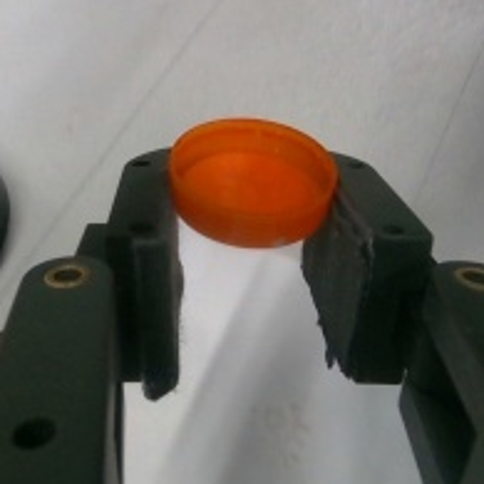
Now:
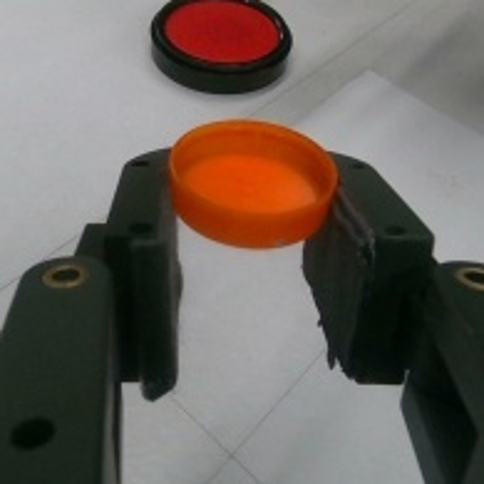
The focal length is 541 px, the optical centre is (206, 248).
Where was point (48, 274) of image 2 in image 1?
on the gripper
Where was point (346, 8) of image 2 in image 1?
[104, 64]
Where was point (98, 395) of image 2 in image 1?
on the gripper
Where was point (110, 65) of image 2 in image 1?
out of view
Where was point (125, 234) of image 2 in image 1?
on the gripper
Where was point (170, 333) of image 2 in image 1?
on the gripper
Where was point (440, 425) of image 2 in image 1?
on the gripper
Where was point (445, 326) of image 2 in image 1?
on the gripper
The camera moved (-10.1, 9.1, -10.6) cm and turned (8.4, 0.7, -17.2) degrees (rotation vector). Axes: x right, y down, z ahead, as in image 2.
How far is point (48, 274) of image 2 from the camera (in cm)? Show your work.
In image 1: it moves with the camera, so can't triangulate
Depth ≈ 7.7 cm
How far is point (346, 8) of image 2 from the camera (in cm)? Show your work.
In image 1: (104, 64)
Lens distortion: small
Corrected for the turn = (104, 64) rotated by (-8.4, -0.7, 17.2) degrees = (147, 126)
Disparity in x = 147 - 346 = -199 px
Pixels from centre = 147 - 206 = -59 px
Depth = (focal length · move right - pixels from centre · move ahead) / disparity = (541 · (-10.1) - (-59) · (-10.6)) / (-199) = (-5464.1 - 625.4) / (-199) = -6089.5 / (-199) = 30.6 cm
